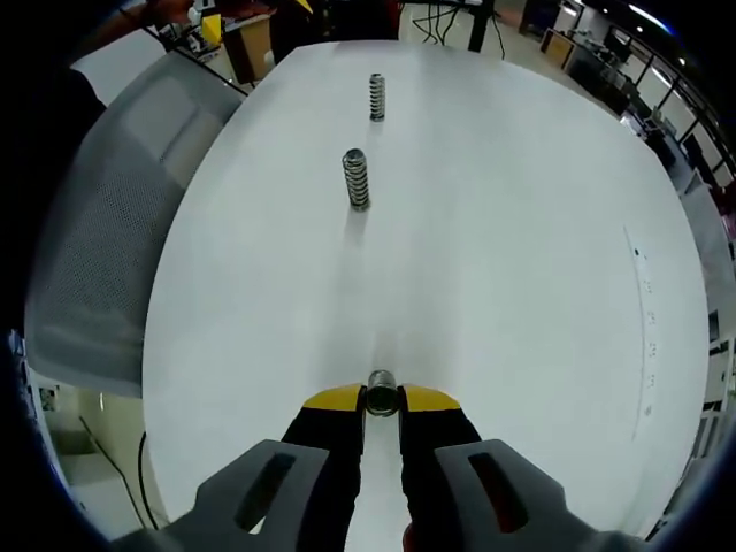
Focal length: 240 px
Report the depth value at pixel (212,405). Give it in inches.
Roughly 5.7 in from the viewpoint.
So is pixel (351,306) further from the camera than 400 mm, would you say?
no
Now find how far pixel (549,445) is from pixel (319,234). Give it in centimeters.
approx 26.8 cm
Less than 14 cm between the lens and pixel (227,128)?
no
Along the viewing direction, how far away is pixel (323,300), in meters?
Maybe 0.171 m.
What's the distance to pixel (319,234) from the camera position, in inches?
That's 7.4 in.
